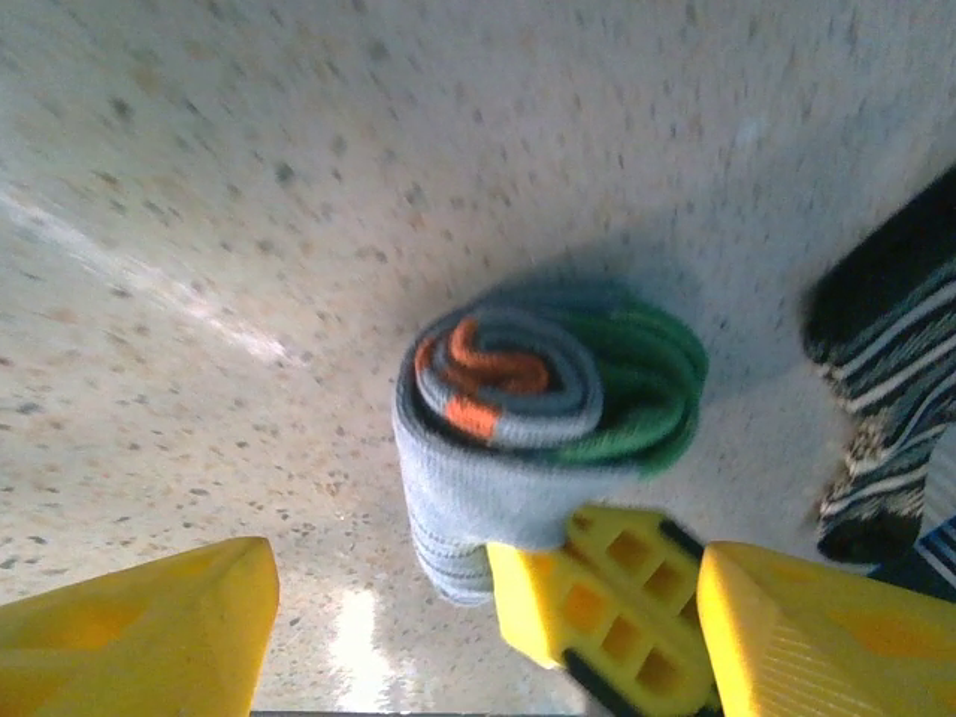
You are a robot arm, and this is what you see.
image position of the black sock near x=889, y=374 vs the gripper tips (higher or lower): Higher.
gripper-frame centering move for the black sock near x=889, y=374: 0.19 meters right and 0.05 meters down.
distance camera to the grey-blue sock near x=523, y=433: 0.12 meters.
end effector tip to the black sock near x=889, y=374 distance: 0.26 meters.
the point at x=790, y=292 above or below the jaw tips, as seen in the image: Above.
